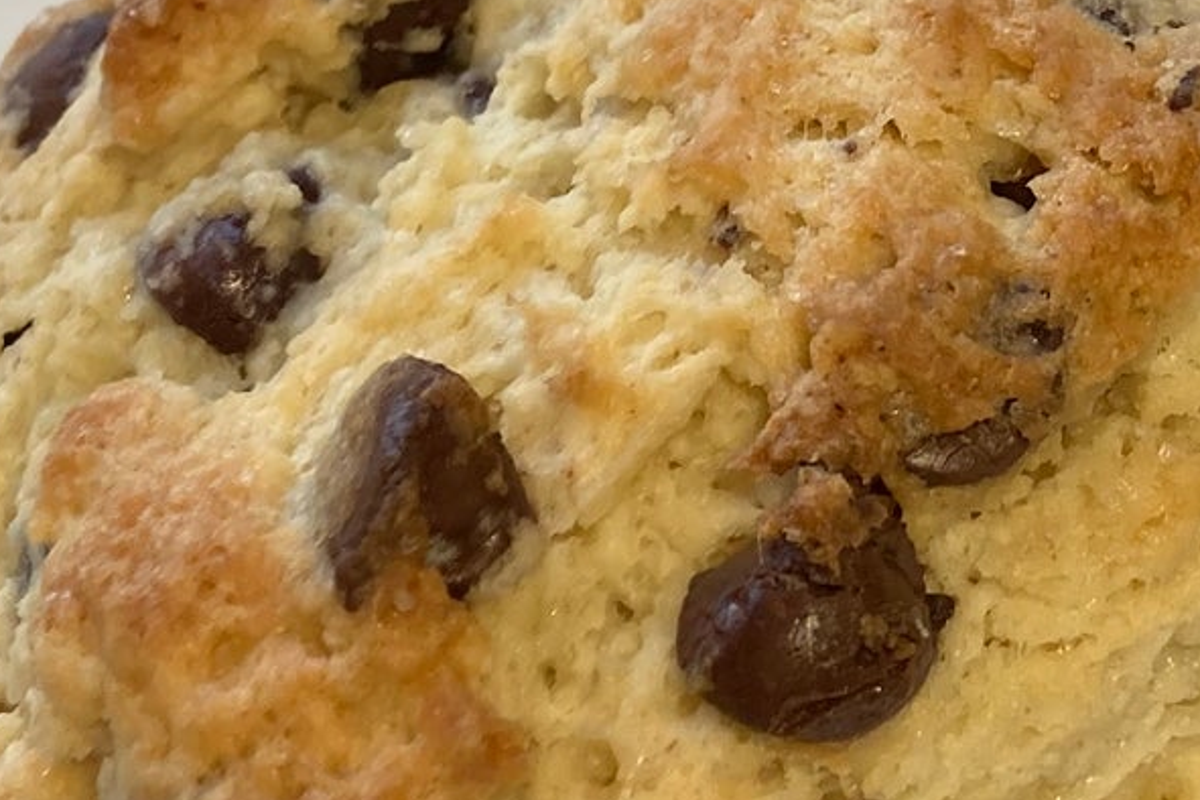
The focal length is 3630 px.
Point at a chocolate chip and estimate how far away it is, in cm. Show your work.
Position in the image: (813, 616)
Endpoints: (725, 715), (898, 504)
Span in pixels = √((898 - 725)² + (715 - 504)²) = 273 px
Actual span ≈ 1.3 cm
Distance from the camera = focal length × actual span / span in pixels = 3630 × 1.3 / 273 = 17.3 cm
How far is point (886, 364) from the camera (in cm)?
17.5
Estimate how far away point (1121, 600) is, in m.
0.181
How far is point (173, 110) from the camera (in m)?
0.194
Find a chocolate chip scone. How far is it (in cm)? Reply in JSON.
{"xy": [768, 472], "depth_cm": 17.5}
